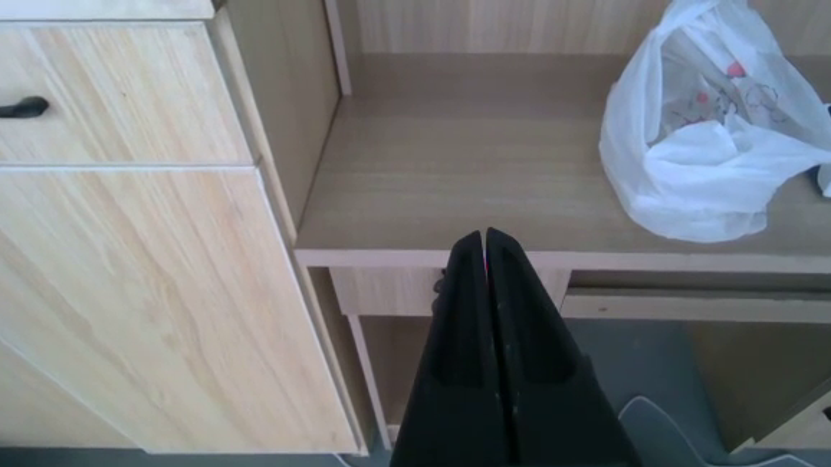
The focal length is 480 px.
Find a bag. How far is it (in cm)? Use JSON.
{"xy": [710, 122], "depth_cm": 46.9}
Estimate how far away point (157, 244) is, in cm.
48.0
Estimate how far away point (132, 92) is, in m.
0.357
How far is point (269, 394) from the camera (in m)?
0.735
